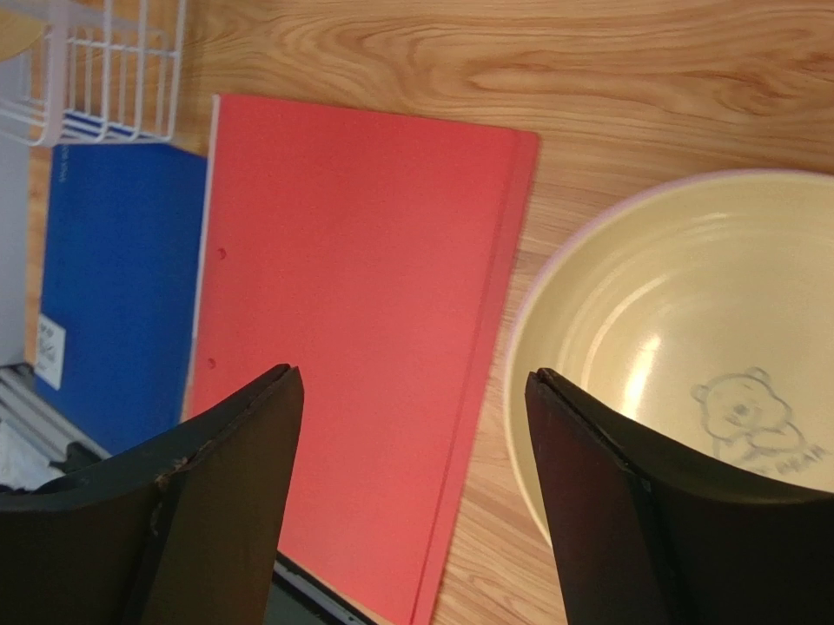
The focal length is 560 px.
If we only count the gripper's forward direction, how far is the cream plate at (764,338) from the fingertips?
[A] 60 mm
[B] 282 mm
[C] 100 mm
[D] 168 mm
A

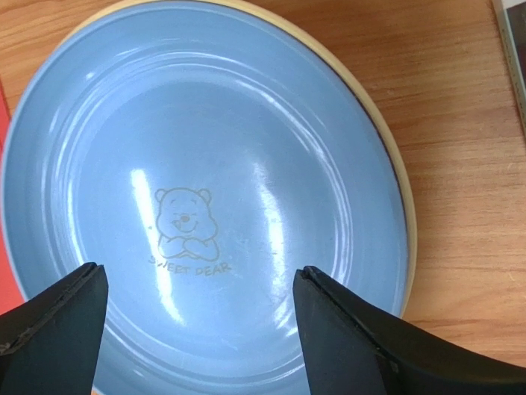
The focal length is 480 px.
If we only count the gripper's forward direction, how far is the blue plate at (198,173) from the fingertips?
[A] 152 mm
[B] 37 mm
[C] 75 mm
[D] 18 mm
C

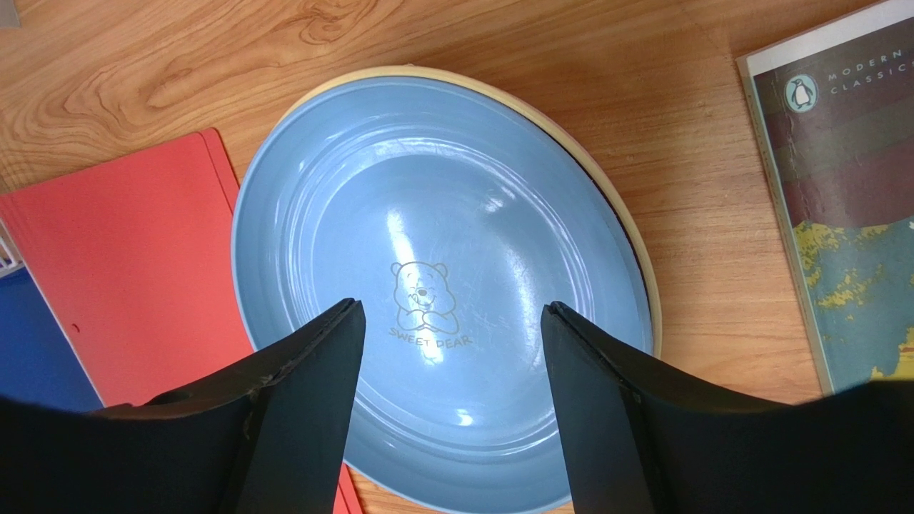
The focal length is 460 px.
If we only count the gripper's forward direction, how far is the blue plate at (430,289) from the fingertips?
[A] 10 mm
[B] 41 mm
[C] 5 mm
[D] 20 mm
B

